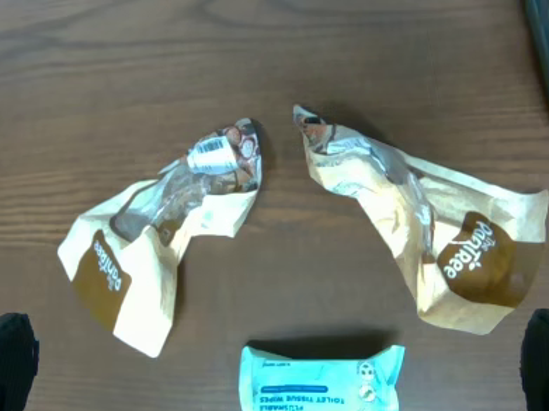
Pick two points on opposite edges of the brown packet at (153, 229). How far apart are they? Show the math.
Physical size ≈ 19.4 cm
Edges: (97, 318), (217, 131)
Size in pixels = √((217 − 97)² + (318 − 131)²) = 222 px
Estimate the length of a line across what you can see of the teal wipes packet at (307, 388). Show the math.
Physical size ≈ 11.5 cm
Edges: (239, 388), (395, 388)
Size in pixels = 395 − 239 = 156 px
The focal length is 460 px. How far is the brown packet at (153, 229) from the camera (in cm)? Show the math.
Depth = focal length × physical size ÷ size in pixels = 460 × 19.4 ÷ 222 = 40.2 cm
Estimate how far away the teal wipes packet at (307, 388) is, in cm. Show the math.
Depth = focal length × physical size ÷ size in pixels = 460 × 11.5 ÷ 156 = 33.9 cm
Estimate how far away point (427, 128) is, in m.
0.41
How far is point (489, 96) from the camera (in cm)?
40.3
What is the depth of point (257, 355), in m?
0.36
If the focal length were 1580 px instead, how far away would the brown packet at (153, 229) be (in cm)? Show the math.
Depth = focal length × physical size ÷ size in pixels = 1580 × 19.4 ÷ 222 = 138.1 cm
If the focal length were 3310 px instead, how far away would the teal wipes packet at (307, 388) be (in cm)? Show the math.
Depth = focal length × physical size ÷ size in pixels = 3310 × 11.5 ÷ 156 = 244.0 cm
